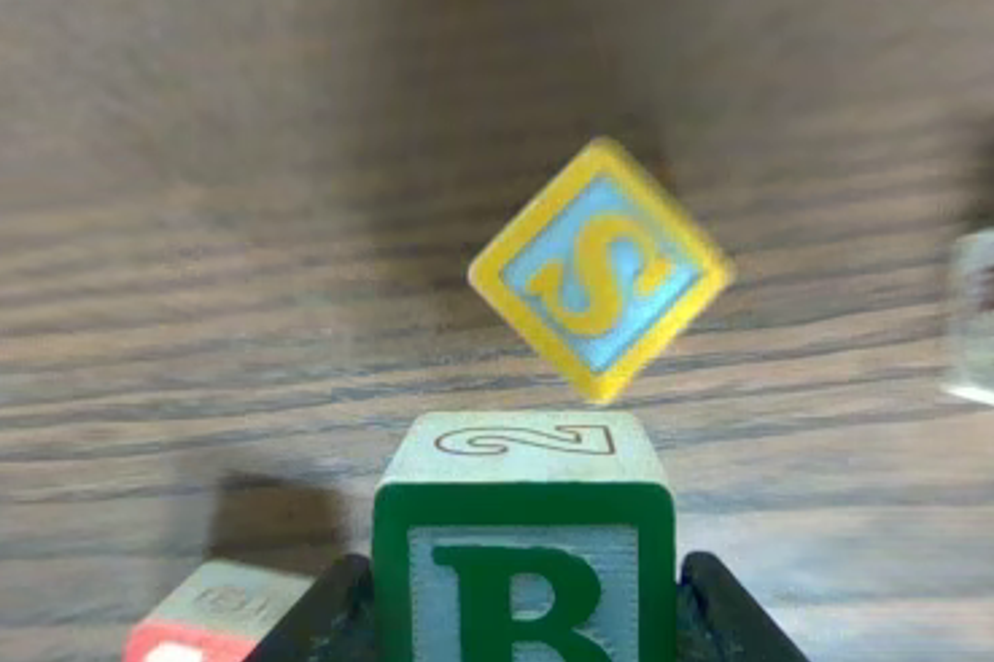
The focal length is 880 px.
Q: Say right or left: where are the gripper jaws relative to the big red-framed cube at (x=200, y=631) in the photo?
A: right
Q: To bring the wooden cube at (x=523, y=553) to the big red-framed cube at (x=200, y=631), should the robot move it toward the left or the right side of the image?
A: left
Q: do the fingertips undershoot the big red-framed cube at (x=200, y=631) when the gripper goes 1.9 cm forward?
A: yes
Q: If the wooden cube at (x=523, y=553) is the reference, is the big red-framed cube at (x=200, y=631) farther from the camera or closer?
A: farther
